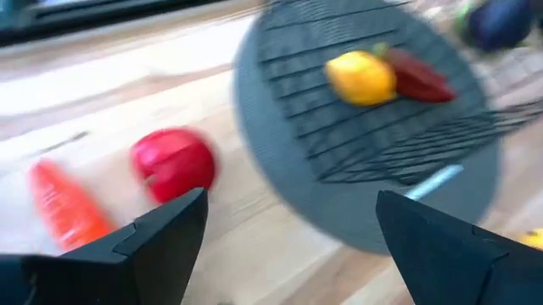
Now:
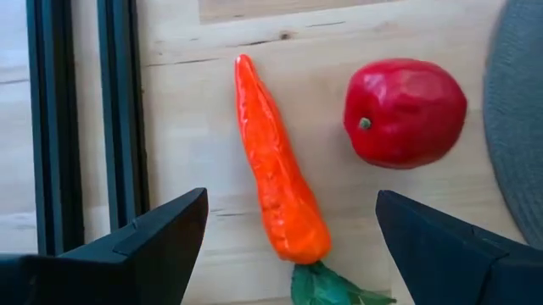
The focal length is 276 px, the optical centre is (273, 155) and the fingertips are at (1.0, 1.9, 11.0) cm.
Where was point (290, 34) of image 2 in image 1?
[82, 133]
